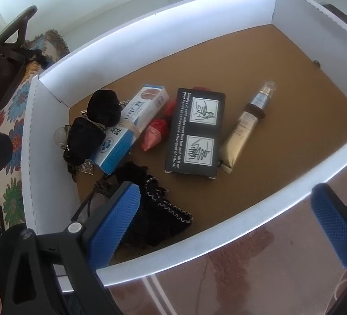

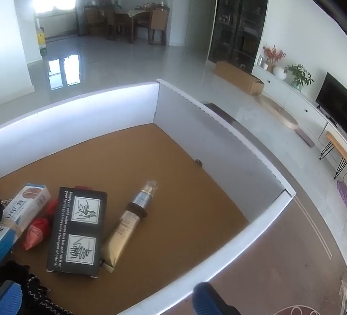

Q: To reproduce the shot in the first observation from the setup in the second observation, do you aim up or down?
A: Down
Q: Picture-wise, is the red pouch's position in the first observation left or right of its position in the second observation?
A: Right
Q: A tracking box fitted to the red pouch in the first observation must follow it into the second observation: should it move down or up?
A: Down
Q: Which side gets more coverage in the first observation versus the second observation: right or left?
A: Left
